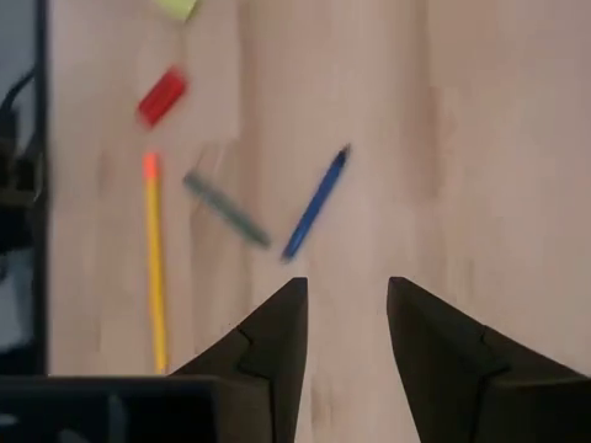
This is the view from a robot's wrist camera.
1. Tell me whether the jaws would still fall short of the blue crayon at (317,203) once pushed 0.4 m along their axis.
No.
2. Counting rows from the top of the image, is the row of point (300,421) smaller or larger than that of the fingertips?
Larger.
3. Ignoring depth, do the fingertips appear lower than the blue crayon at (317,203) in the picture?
Yes.
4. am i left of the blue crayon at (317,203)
No.
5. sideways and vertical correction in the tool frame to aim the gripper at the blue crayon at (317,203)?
0.010 m left, 0.027 m down.
